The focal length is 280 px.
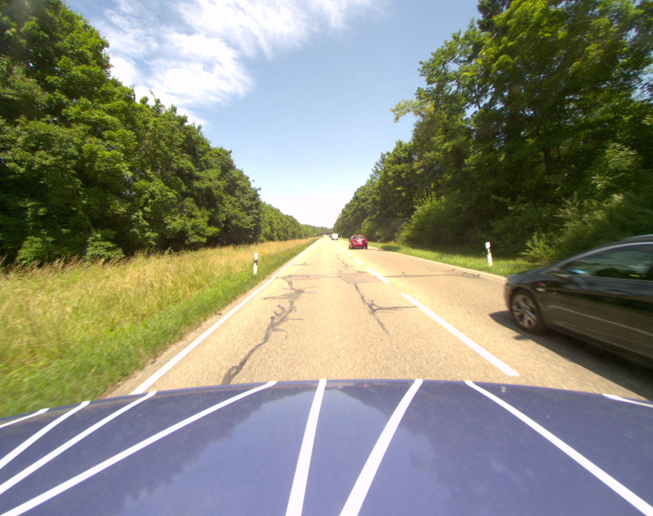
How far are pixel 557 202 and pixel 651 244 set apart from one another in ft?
28.1

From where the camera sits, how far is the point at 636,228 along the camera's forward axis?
367 inches

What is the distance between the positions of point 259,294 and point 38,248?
1366cm

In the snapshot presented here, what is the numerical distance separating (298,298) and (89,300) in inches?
179

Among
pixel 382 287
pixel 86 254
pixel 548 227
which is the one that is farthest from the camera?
pixel 86 254

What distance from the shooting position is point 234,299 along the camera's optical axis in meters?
7.24

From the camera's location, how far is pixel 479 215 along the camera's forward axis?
64.7 ft

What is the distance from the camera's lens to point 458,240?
72.4ft

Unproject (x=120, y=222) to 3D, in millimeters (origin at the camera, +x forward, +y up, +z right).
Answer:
(25179, 3191, -18609)

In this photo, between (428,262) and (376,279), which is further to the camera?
(428,262)

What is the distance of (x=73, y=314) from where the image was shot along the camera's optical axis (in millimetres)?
5174

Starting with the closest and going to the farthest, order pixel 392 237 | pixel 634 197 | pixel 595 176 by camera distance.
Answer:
pixel 634 197 → pixel 595 176 → pixel 392 237

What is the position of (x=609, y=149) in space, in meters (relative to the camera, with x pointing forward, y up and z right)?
(13.04, 5.05, 13.16)

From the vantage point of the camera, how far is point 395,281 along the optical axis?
35.0ft

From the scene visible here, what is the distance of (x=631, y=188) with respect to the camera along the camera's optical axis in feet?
41.4

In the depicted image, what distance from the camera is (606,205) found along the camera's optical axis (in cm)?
1162

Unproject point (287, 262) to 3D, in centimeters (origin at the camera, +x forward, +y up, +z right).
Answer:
(1696, -24, -237)

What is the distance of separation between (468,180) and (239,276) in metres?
17.1

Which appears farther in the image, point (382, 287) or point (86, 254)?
point (86, 254)

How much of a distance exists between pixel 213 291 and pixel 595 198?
15.8 metres

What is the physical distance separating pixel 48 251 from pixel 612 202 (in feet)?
84.7

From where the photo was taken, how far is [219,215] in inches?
1337
